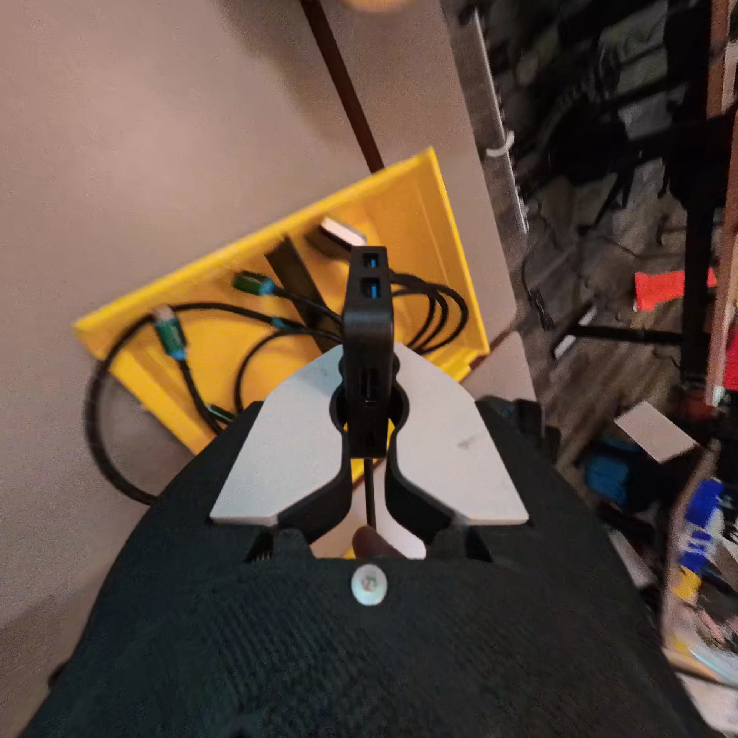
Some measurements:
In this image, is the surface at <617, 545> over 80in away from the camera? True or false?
true

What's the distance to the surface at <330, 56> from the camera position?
29.8cm

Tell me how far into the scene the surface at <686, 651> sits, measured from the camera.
318.5cm

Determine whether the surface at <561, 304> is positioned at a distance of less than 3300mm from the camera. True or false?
true

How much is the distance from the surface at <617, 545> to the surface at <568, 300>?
250.6cm

